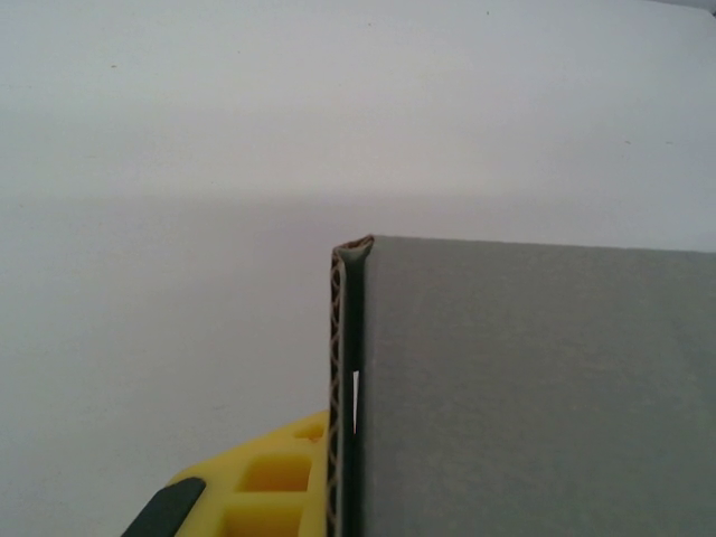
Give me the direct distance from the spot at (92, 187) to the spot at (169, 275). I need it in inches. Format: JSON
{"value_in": 2.4}
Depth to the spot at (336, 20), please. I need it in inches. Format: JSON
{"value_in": 13.2}
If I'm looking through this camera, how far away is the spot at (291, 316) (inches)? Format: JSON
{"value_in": 8.3}
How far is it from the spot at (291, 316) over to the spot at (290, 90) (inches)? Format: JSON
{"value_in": 6.2}
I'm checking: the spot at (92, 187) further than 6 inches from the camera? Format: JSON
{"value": true}
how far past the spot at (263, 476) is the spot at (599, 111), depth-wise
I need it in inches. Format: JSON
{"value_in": 12.2}
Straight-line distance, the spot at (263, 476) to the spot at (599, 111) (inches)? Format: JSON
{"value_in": 16.5}
